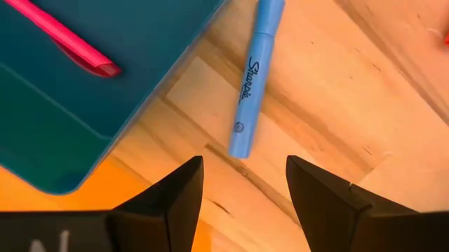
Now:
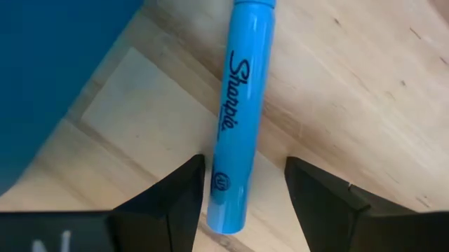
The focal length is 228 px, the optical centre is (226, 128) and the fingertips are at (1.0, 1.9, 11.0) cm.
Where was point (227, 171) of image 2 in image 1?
[243, 121]
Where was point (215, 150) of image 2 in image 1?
[237, 110]
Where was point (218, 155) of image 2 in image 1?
[238, 112]
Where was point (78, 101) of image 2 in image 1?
[165, 87]
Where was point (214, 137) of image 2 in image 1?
[237, 103]
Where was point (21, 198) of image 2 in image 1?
[131, 146]
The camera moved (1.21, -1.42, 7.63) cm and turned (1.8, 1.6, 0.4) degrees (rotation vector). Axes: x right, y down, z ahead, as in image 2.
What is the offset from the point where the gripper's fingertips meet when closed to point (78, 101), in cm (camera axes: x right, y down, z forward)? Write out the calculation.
Match in image 1: (165, 87)
Lens distortion: small
With the camera's turn undone = (165, 87) rotated by (-1.8, -1.6, -0.4) degrees = (158, 95)
Parallax in x = 158 − 78 = 80 px
Pixels from centre = 158 − 226 = -68 px
Depth = (focal length × move right − pixels from centre × move ahead) / parallax = (228 × 1.21 − (-68) × 7.63) / 80 = (275.88 − (-518.84)) / 80 = 794.72 / 80 = 9.9 cm
Right of the camera = (x − centre x) × depth / focal length = (78 − 226) × 9.9 / 228 = -6.4 cm
Down from the camera = (y − centre y) × depth / focal length = (101 − 128) × 9.9 / 228 = -1.2 cm
From the fingertips = (right, down, depth) − fingertips = (-6.4, -1.2, 9.9) − (1.0, 1.9, 11.0) = (-7.4, -3.1, -1.1) cm
Between the fingers? no
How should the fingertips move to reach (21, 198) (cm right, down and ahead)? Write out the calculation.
Match in image 1: (131, 146)
Lens distortion: small
With the camera's turn undone = (131, 146) rotated by (-1.8, -1.6, -0.4) degrees = (123, 154)
Parallax in x = 123 − 21 = 102 px
Pixels from centre = 123 − 226 = -103 px
Depth = (focal length × move right − pixels from centre × move ahead) / parallax = (228 × 1.21 − (-103) × 7.63) / 102 = (275.88 − (-785.89)) / 102 = 1061.77 / 102 = 10.4 cm
Right of the camera ≈ -9.5 cm
Down from the camera ≈ 3.3 cm
From the fingertips = (right, down, depth) − fingertips = (-9.5, 3.3, 10.4) − (1.0, 1.9, 11.0) = (-10.5, 1.4, -0.6) cm
Between the fingers? no
